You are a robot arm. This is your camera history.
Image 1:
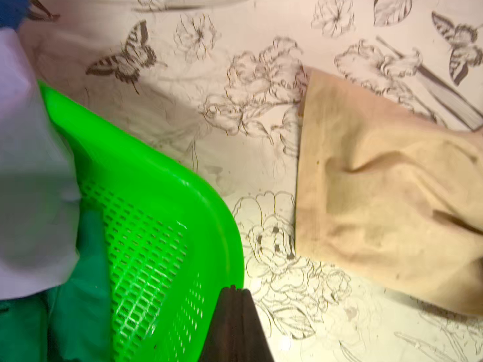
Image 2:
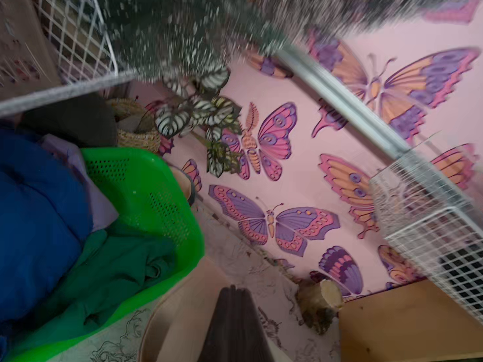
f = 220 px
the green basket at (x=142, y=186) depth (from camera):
485 mm
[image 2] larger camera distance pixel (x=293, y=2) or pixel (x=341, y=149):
pixel (x=341, y=149)
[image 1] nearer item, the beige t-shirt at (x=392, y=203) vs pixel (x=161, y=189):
pixel (x=161, y=189)
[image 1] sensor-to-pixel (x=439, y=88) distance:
272 mm
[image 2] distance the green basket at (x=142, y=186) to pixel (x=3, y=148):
236 mm
